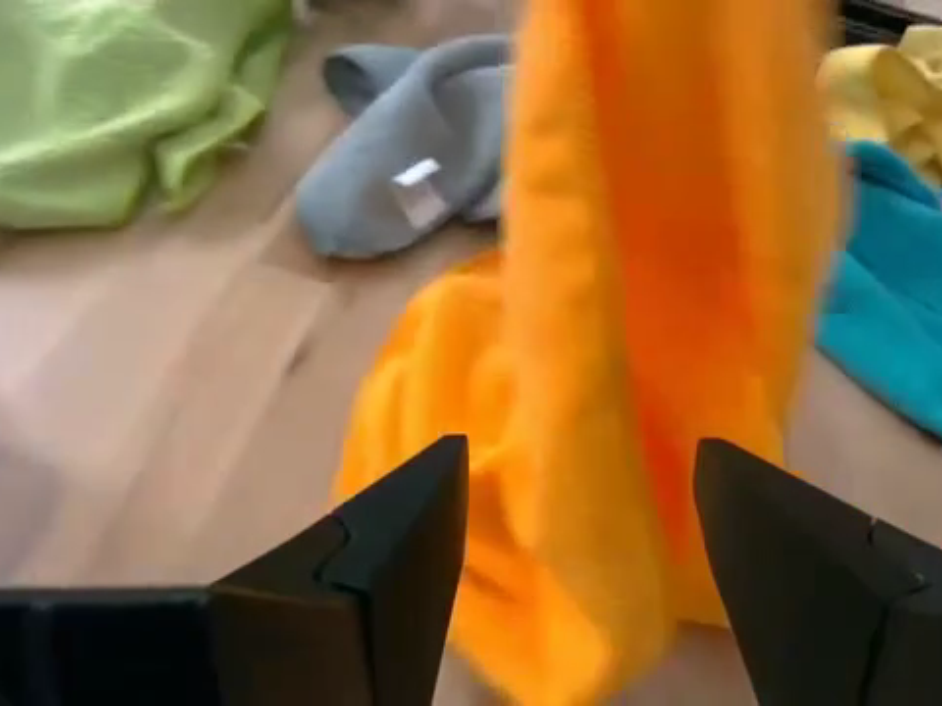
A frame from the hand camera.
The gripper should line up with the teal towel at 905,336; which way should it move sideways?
right
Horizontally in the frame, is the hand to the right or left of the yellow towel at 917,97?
left
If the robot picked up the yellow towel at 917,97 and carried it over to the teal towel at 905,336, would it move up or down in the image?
down
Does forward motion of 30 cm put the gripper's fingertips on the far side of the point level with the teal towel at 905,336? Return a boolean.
true
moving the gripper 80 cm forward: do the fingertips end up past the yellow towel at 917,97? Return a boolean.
true
